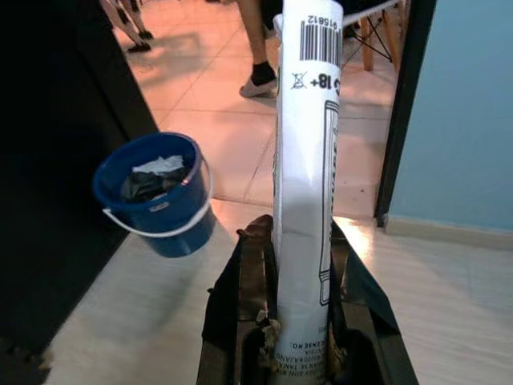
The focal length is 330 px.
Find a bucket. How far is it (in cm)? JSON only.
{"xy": [175, 222], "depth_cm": 84.2}
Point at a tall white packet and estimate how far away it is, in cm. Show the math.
Position in the image: (309, 26)
Edges: (275, 192), (333, 192)
Apparent size = 333 - 275 = 58 px
Actual size: about 1.2 cm
Distance = focal length * actual size / apparent size = 330 * 1.2 / 58 = 6.8 cm
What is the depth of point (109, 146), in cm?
95.3
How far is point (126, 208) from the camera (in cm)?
76.9
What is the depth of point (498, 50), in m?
0.516
